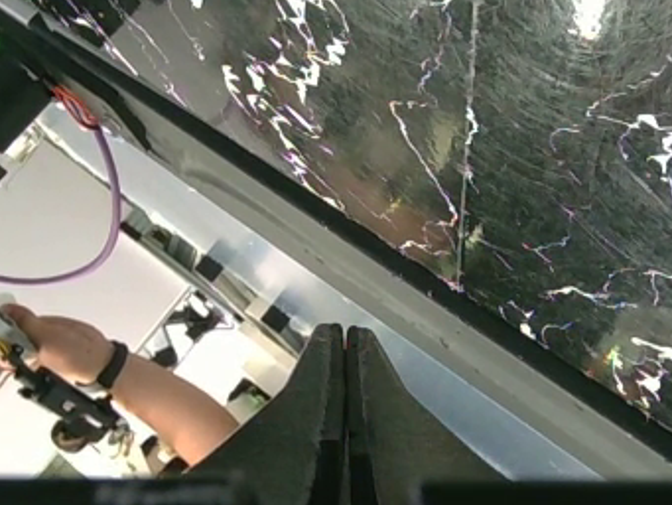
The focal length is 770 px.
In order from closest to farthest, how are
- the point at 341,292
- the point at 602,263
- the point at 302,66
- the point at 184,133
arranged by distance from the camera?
the point at 602,263
the point at 302,66
the point at 184,133
the point at 341,292

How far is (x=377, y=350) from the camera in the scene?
0.412 feet

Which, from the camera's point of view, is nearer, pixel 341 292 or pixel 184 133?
pixel 184 133

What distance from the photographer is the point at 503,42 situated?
0.486 feet

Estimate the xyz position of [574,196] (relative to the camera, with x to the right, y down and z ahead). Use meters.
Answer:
(0.057, -0.014, 0.183)

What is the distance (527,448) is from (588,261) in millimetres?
347

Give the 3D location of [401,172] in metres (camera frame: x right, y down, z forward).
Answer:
(0.021, -0.026, 0.248)

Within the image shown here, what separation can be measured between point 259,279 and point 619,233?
622 millimetres

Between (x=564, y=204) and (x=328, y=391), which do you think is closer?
(x=328, y=391)

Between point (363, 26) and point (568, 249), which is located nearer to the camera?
point (363, 26)

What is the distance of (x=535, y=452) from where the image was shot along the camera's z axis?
1.694 ft

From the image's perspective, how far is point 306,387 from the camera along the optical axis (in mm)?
107

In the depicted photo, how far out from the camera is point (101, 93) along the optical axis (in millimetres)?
447

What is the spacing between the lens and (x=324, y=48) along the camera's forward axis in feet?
0.677

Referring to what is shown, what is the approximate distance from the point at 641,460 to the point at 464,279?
134 millimetres

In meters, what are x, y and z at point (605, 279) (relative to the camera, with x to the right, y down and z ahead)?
(0.075, 0.007, 0.211)

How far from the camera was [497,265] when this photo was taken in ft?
0.866

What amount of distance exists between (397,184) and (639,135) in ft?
0.402

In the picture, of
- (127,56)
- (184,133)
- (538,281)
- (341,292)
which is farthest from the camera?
(341,292)

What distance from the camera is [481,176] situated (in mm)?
209

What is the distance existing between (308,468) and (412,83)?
0.424ft

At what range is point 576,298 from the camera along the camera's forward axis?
0.789 feet

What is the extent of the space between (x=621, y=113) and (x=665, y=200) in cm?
2.6
